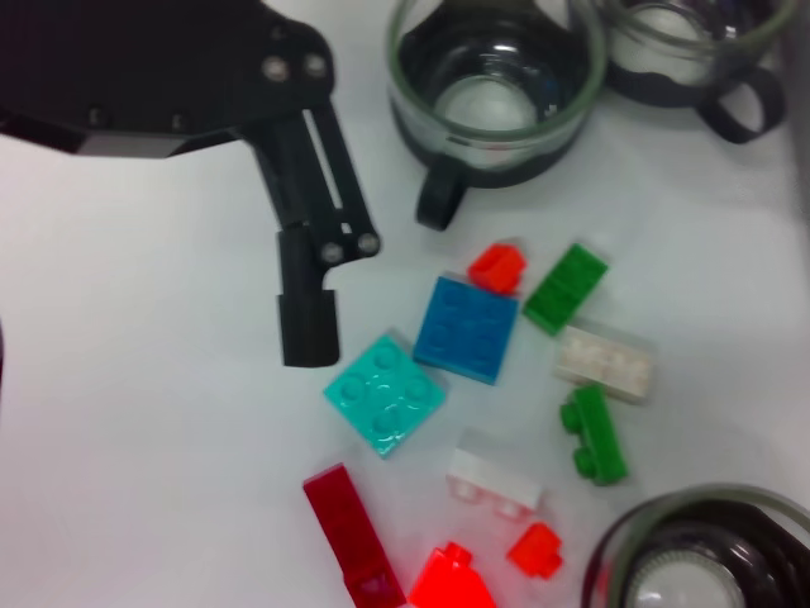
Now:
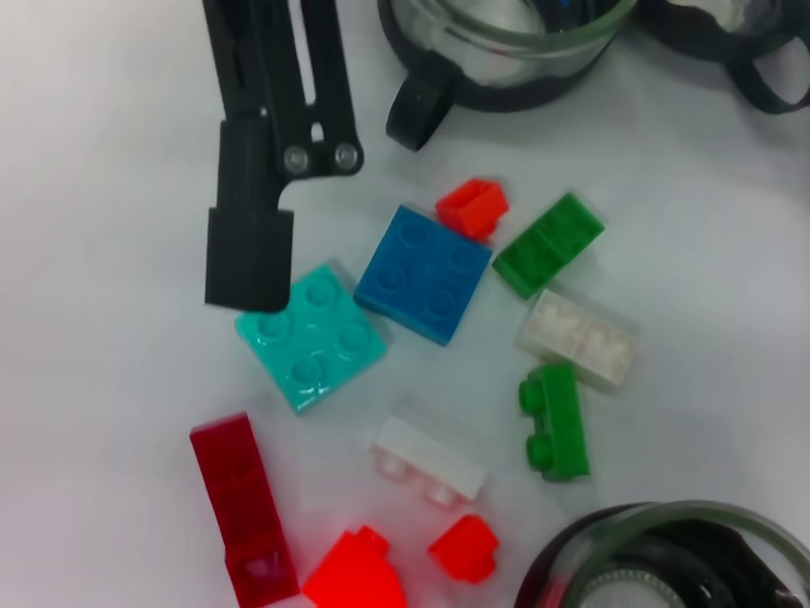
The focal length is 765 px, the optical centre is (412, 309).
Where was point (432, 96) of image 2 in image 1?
[448, 188]
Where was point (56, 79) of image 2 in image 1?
[156, 224]
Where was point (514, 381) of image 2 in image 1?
[555, 406]
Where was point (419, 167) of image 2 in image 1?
[448, 241]
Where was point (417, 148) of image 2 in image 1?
[442, 228]
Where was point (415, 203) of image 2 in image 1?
[451, 271]
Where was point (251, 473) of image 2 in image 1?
[353, 511]
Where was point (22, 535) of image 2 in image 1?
[185, 585]
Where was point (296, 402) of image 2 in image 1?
[380, 449]
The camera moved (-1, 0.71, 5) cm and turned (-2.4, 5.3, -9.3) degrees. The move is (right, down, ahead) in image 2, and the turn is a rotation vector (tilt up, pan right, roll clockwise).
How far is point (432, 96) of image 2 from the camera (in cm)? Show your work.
Match in image 1: (448, 188)
Lens distortion: small
Without the rotation = (448, 188) rotated by (2.4, -5.3, 9.3) degrees = (399, 157)
Parallax in y = 157 − 96 = 61 px
Pixels from centre = 157 − 309 = -152 px
Depth = (focal length × move down − pixels from centre × move ahead) / parallax = (765 × 0.71 − (-152) × 5) / 61 = (543.15 − (-760)) / 61 = 1303.15 / 61 = 21.4 cm
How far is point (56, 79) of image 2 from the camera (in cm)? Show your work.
Match in image 1: (156, 224)
Lens distortion: small
Without the rotation = (156, 224) rotated by (2.4, -5.3, 9.3) degrees = (94, 140)
Parallax in y = 140 − 79 = 61 px
Pixels from centre = 140 − 309 = -169 px
Depth = (focal length × move down − pixels from centre × move ahead) / parallax = (765 × 0.71 − (-169) × 5) / 61 = (543.15 − (-845)) / 61 = 1388.15 / 61 = 22.8 cm
